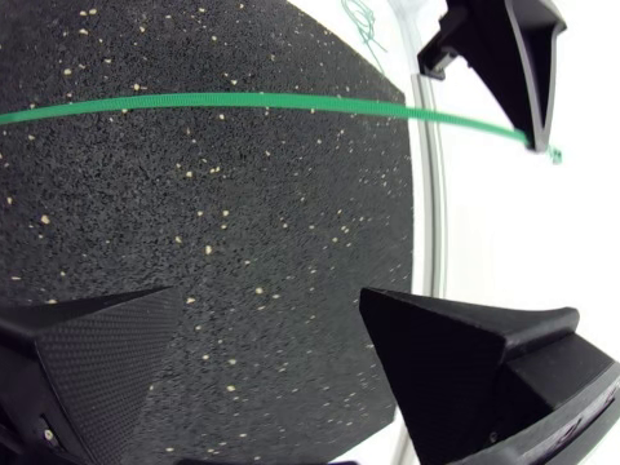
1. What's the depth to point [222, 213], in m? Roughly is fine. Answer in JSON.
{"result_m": 0.22}
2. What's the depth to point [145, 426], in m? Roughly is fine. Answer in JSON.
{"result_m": 0.16}
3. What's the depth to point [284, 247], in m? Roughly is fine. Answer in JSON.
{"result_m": 0.27}
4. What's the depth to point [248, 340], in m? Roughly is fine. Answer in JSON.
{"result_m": 0.24}
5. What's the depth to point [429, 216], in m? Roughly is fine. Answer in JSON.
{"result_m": 0.54}
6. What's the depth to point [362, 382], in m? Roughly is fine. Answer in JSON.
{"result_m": 0.36}
